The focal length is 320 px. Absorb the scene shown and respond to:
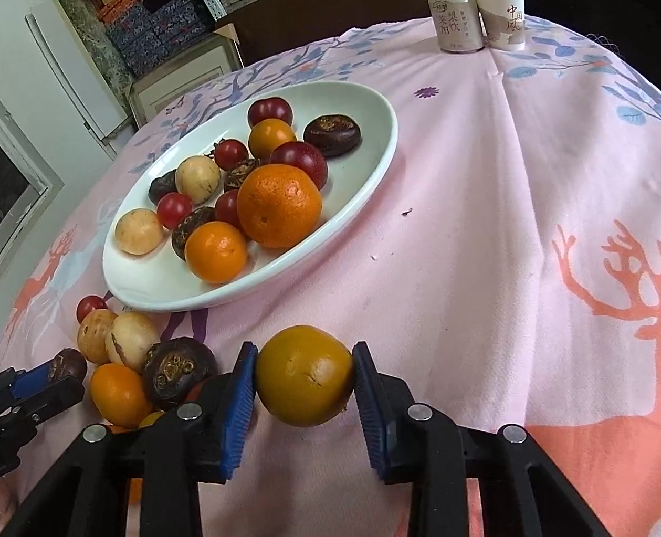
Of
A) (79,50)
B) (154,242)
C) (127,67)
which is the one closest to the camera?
(154,242)

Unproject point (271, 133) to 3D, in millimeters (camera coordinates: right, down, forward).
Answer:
(-43, -103, 228)

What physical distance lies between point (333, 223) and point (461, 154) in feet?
0.387

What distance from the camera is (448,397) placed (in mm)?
112

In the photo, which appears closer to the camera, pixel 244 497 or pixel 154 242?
pixel 244 497

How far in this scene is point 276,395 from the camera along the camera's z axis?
102 millimetres

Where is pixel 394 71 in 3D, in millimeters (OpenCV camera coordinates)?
(81, -237, 333)

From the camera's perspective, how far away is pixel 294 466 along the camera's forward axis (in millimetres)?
116

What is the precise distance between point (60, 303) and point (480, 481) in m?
0.393

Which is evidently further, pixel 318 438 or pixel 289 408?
pixel 318 438

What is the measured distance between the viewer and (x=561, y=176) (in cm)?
15.4

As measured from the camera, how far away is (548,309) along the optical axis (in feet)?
0.390

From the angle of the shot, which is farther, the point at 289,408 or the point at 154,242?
the point at 154,242

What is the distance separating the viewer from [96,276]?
265mm

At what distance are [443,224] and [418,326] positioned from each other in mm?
63

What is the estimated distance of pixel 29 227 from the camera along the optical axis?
858 mm

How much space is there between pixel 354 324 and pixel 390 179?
0.103 meters

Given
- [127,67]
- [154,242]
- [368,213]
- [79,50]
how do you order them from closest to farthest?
[368,213], [154,242], [79,50], [127,67]

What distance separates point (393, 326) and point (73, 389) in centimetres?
18.9

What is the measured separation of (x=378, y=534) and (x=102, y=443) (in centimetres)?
9.3

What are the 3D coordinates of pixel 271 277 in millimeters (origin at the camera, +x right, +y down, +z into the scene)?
(-27, 4, 148)

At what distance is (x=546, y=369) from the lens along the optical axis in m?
0.105

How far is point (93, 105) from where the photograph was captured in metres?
1.060
